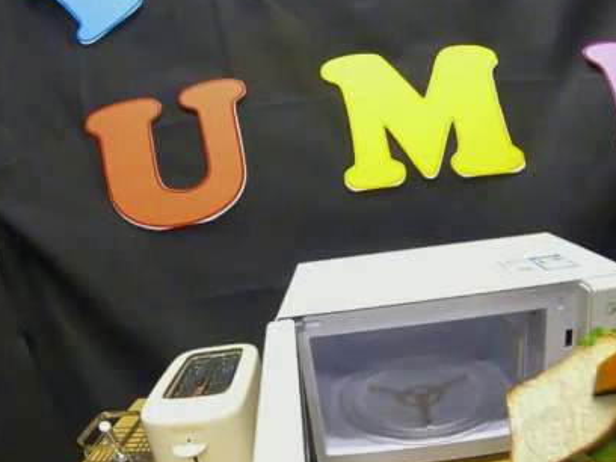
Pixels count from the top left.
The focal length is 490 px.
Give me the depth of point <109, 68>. I'd estimate 0.838 m.
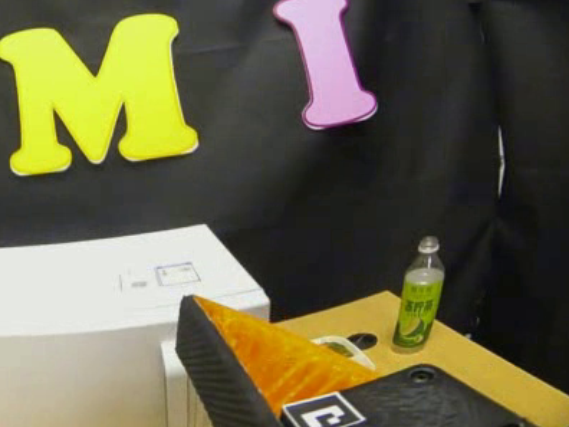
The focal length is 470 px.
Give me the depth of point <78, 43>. I'd estimate 0.678 m.
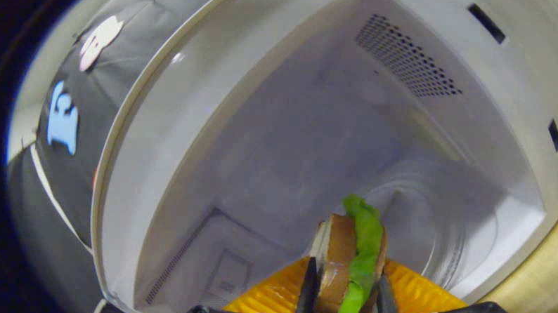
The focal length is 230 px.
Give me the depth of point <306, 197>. I'd estimate 0.362 m.
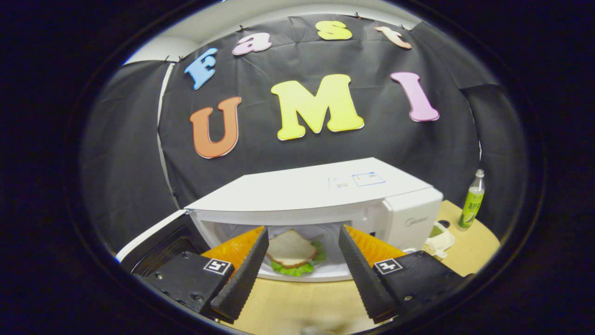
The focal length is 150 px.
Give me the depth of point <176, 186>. I'd estimate 0.722 m.
